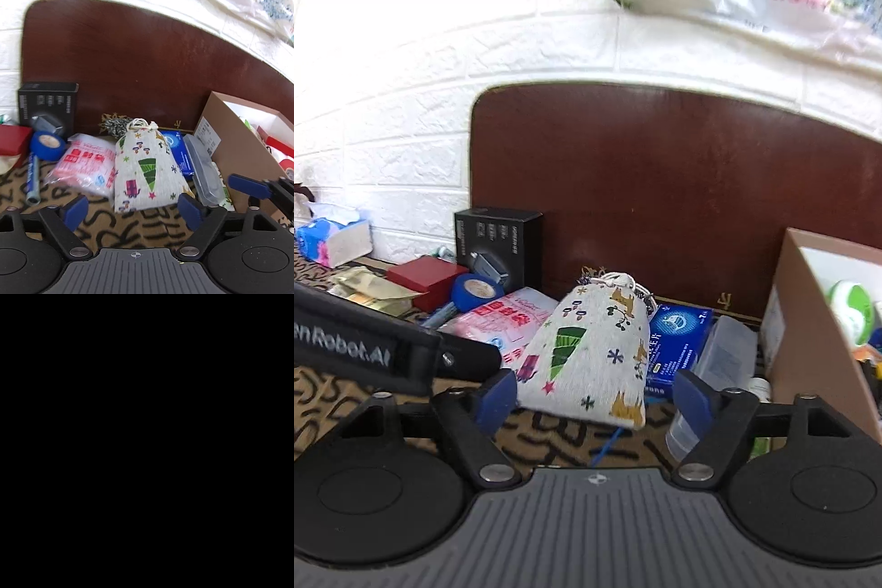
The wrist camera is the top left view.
Estimate the distance between the camera and the red box at (4, 139). Tell me briefly.
Its depth is about 0.228 m.
camera to the pen at (32, 177) distance pls
Tell me briefly.
Roughly 0.215 m from the viewpoint.
Which has the larger distance to the camera, the pink packet at (89, 165) or the brown cardboard box at (237, 147)? Tell me briefly.
That would be the brown cardboard box.
Could you estimate how far the dark wooden board at (152, 65) is from the camera? Tell me briefly.
0.323 m or so.
